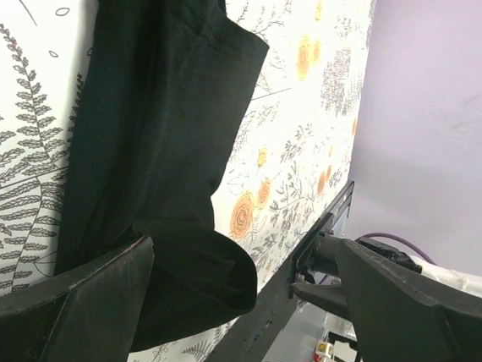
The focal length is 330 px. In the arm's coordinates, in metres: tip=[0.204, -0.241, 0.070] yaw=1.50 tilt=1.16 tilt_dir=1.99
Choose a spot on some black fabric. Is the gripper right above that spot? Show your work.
Black fabric: pixel (174, 68)
Where the gripper would land: (180, 229)
Error right in the picture ≈ 0.006 m
Error up in the picture ≈ 0.074 m
Picture right, in the arm's axes = (cos(yaw), sin(yaw)) = (cos(1.50), sin(1.50)) = (0.071, 0.997)
Picture up, in the arm's axes = (-sin(yaw), cos(yaw)) = (-0.997, 0.071)
Move = error right · picture right + error up · picture up = 0.006 · (0.071, 0.997) + 0.074 · (-0.997, 0.071) = (-0.073, 0.011) m
New position = tip + move = (0.204, -0.241) + (-0.073, 0.011) = (0.131, -0.230) m
Length of the move = √((-0.073)² + 0.011²) = 0.074 m
Lined up (within 0.02 m)? 0.074 ≥ 0.02, so no
